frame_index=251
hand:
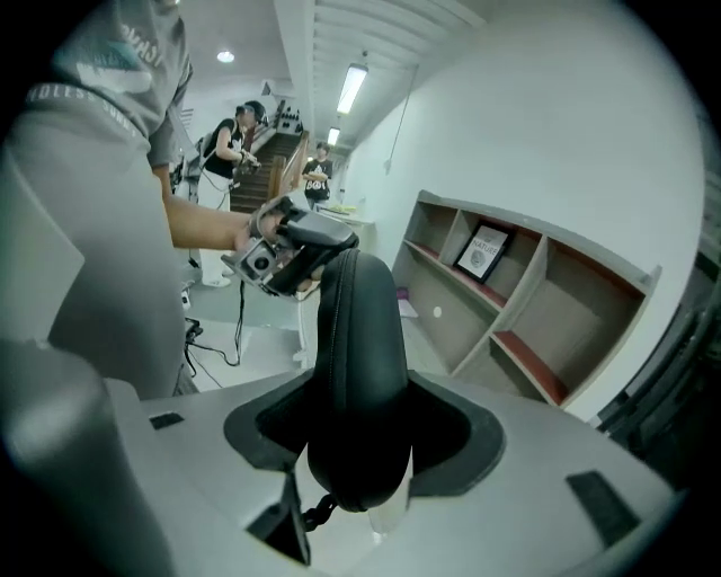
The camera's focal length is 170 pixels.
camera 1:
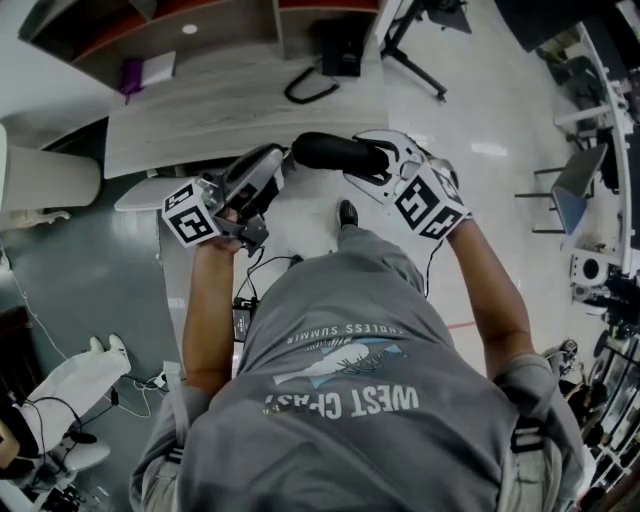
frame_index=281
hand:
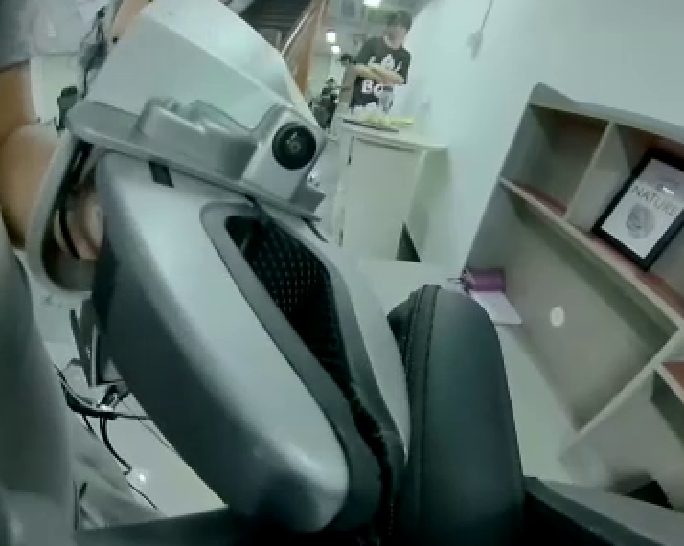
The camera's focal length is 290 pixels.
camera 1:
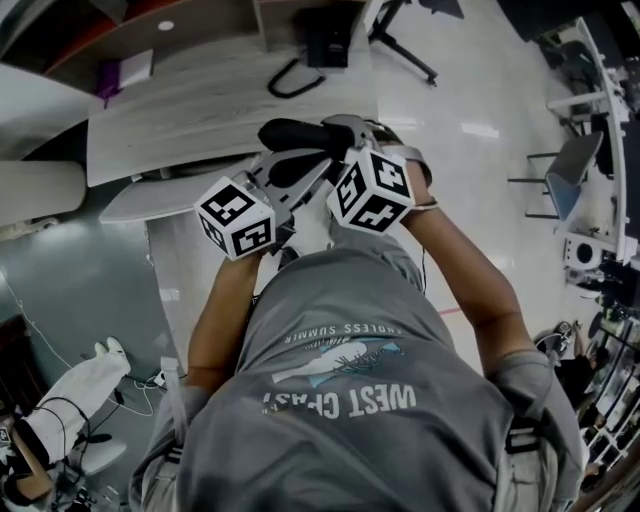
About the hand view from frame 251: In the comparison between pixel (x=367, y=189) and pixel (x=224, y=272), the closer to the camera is pixel (x=224, y=272).
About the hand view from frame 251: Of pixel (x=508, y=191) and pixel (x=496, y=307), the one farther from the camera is pixel (x=508, y=191).
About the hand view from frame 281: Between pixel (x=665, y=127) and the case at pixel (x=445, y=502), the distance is 0.687 m.
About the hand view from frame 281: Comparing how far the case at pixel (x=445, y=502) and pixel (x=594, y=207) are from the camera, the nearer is the case at pixel (x=445, y=502).
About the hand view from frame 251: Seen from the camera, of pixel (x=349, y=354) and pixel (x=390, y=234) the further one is pixel (x=390, y=234).
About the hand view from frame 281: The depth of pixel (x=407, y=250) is 1.940 m.
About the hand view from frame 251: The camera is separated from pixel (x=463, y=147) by 0.625 m.
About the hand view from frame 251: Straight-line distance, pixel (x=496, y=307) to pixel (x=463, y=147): 0.807 m.
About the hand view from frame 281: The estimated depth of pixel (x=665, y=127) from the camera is 0.305 m.
